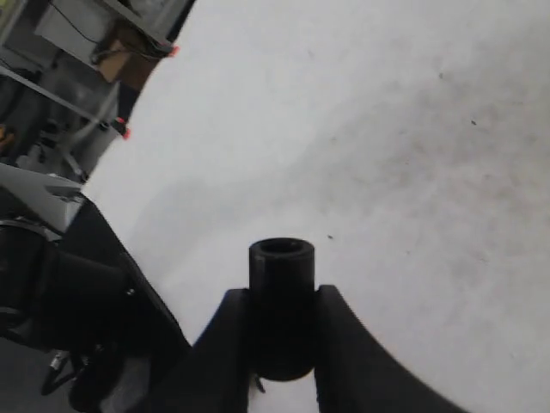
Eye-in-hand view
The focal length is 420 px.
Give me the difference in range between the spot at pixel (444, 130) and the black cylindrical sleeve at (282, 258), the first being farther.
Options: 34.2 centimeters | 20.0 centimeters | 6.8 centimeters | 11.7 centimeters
20.0 centimeters

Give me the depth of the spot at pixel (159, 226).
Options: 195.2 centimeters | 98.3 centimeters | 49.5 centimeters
49.5 centimeters

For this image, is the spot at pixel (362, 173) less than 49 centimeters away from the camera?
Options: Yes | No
Yes

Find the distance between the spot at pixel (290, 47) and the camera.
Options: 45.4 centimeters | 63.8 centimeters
45.4 centimeters

